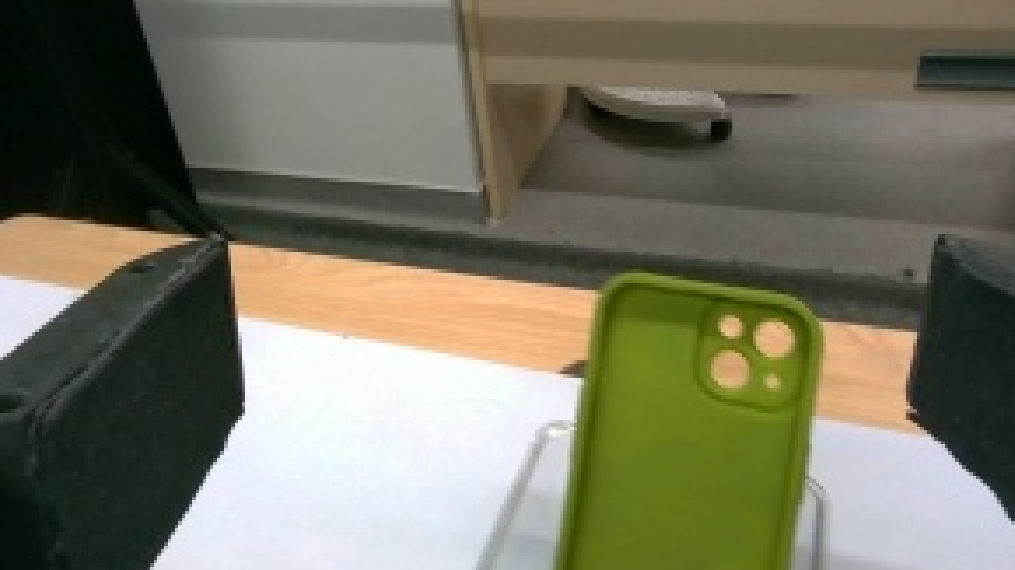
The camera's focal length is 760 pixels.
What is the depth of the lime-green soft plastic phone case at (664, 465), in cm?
25.0
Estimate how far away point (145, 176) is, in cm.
153.2
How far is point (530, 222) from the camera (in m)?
1.689
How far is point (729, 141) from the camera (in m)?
1.921
